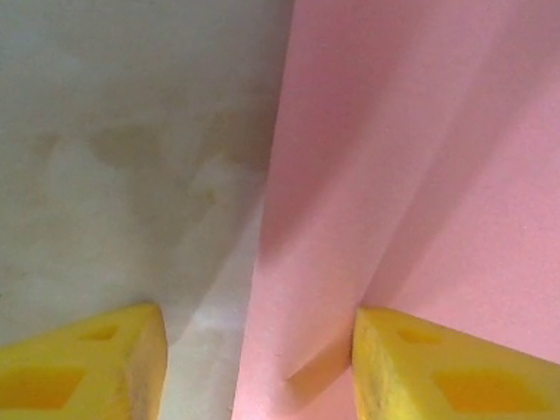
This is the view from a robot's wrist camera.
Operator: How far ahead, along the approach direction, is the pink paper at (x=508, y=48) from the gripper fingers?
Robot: 2.3 centimetres
